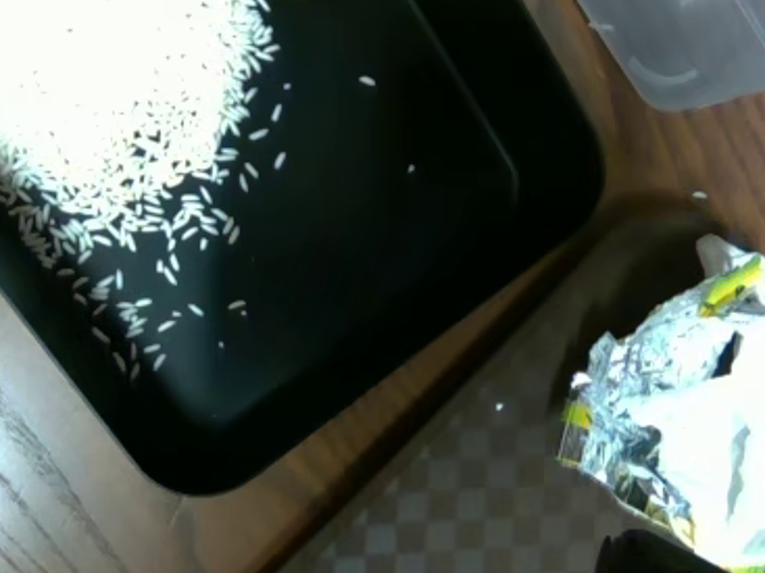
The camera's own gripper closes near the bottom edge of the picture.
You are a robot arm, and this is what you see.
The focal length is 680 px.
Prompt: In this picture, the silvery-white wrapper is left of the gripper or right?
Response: right

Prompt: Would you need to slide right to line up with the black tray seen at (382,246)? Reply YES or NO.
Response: YES

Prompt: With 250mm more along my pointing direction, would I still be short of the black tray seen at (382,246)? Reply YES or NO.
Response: NO

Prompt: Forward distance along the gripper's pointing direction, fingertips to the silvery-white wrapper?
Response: 138mm

